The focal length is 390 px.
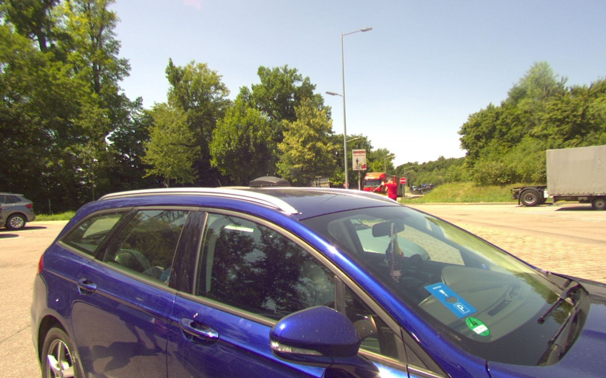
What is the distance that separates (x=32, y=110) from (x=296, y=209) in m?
31.5

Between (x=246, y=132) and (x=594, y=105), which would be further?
(x=594, y=105)

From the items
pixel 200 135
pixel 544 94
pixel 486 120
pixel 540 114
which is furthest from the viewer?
pixel 200 135

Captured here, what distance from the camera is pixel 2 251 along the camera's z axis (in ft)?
32.3

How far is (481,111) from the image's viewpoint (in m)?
50.6

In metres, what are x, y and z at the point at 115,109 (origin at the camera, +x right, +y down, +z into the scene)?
(-17.79, -7.36, 35.88)

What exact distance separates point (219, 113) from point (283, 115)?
74.4 ft

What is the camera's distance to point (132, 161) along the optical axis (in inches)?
1602

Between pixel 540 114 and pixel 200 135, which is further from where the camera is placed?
pixel 200 135

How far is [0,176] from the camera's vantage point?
2493 centimetres

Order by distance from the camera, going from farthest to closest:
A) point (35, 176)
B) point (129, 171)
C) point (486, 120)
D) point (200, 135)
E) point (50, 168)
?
point (200, 135)
point (486, 120)
point (129, 171)
point (35, 176)
point (50, 168)

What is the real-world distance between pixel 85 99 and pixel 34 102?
4.79 m

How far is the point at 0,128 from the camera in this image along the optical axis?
2537 centimetres

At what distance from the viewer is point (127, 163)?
40.4 metres

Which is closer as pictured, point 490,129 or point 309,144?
point 309,144

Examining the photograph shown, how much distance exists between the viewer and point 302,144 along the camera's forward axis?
79.5 ft

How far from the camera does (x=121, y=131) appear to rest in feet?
124

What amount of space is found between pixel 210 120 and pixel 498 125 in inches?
1372

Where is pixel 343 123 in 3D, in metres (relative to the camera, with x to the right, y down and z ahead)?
(2.83, -4.45, 27.26)

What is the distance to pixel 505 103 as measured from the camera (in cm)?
5003

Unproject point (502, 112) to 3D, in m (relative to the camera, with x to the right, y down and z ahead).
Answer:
(24.25, -9.08, 48.21)

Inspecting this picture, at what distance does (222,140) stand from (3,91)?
1579 centimetres

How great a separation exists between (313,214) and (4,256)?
9732 mm
